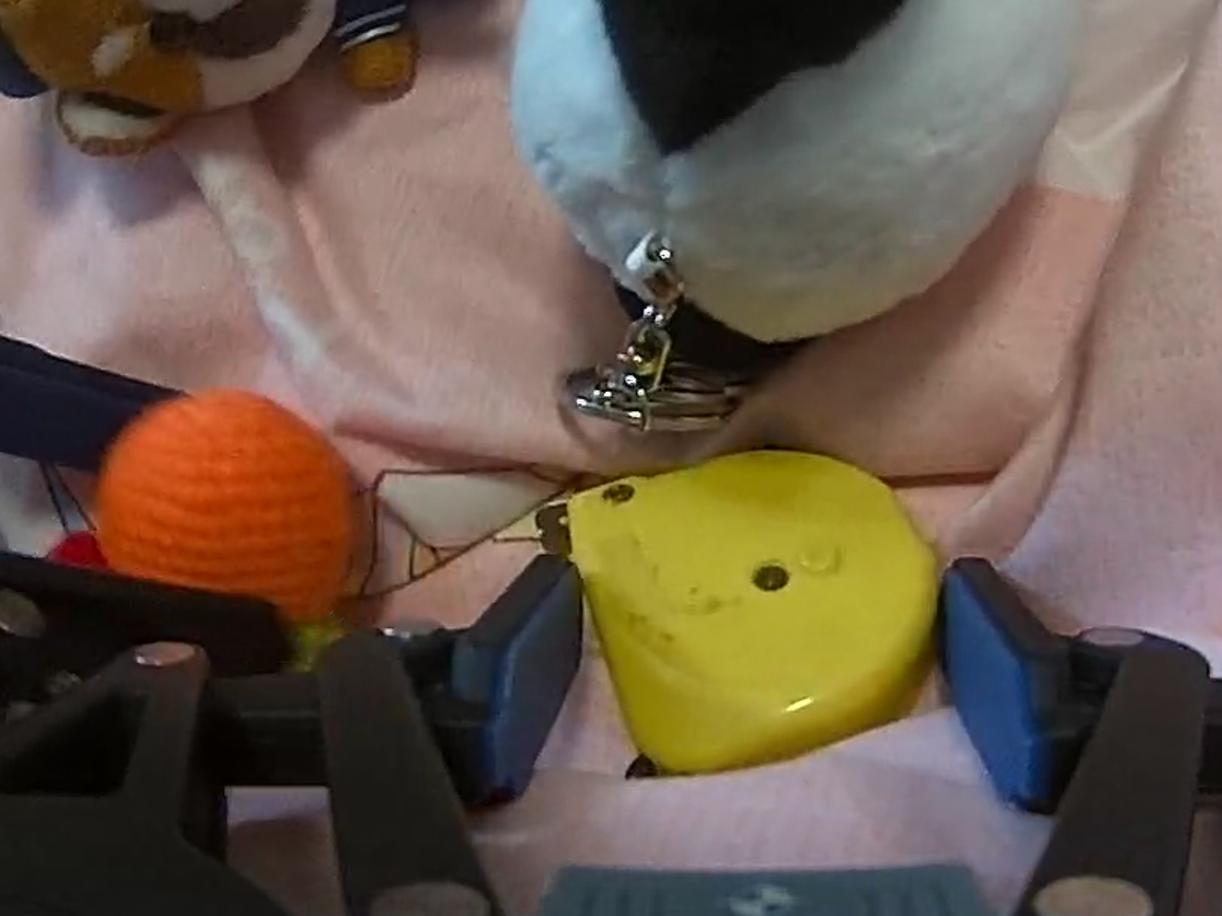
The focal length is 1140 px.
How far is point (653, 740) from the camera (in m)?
0.12
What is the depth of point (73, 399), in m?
0.15
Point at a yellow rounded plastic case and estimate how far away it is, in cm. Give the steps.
Pixel: (763, 589)
Edge pixels: (603, 651), (930, 545)
Size in pixels = sqrt((930 - 603)^2 + (651 - 545)^2) = 344 px
Real size ≈ 4.1 cm
Distance = focal length * real size / size in pixels = 1140 * 4.1 / 344 = 13.6 cm
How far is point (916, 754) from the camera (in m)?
0.11
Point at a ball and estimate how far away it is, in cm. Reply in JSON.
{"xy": [226, 494], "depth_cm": 14.9}
